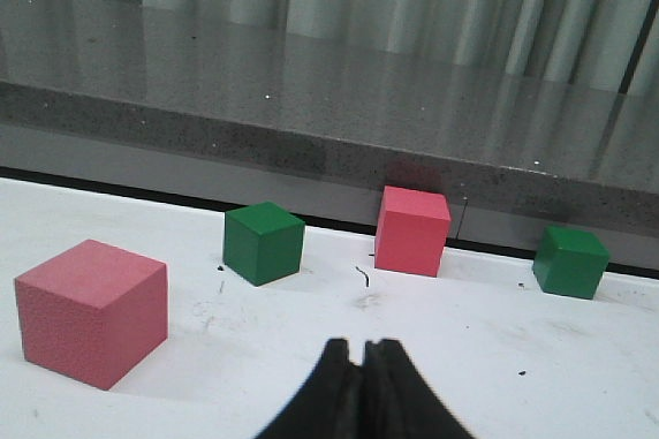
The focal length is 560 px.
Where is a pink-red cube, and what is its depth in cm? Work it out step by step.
Location: (93, 309)
Edges: (15, 287), (167, 337)
Size in the image = √((167 - 15)² + (337 - 287)²) = 160 px
True size ≈ 9.6 cm
Distance from the camera = focal length × true size / size in the image = 560 × 9.6 / 160 = 33.6 cm
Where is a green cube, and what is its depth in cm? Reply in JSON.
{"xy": [263, 242], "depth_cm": 44.5}
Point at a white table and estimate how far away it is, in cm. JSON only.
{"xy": [599, 393], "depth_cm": 41.3}
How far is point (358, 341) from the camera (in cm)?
42.0
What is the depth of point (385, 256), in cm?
51.6
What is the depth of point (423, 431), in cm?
8.2
